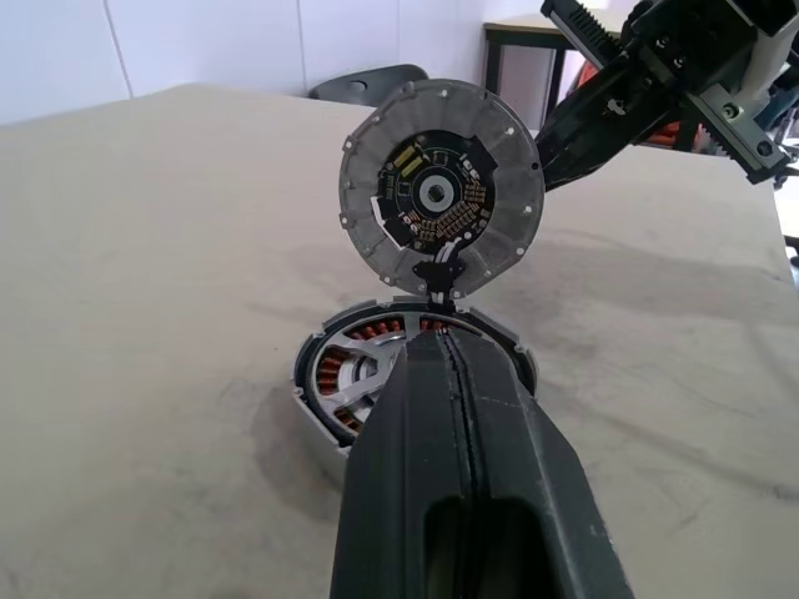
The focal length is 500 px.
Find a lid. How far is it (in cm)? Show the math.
Position in the image: (442, 180)
Endpoints: (366, 260), (518, 118)
Span in pixels = sqrt((518 - 366)**2 + (260 - 118)**2) = 208 px
Physical span ~ 7.9 cm
Depth = focal length * physical span / span in pixels = 500 * 7.9 / 208 = 19.0 cm
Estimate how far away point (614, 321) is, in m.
0.253
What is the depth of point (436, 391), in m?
0.071
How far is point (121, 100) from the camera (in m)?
0.675
